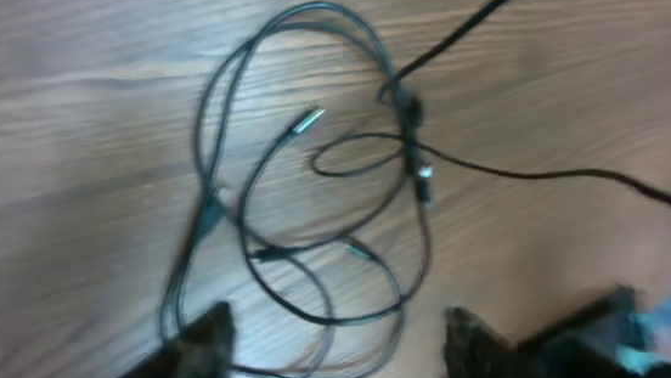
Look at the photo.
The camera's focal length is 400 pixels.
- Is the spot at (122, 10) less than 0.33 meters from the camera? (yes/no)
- yes
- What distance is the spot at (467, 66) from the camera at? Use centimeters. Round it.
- Approximately 37 centimeters.
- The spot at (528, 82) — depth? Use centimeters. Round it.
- Depth: 40 centimeters.
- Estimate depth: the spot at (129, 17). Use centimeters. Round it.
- 26 centimeters from the camera.
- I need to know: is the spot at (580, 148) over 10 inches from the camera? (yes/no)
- yes
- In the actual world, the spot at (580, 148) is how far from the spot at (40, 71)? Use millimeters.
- Close to 504 millimeters.
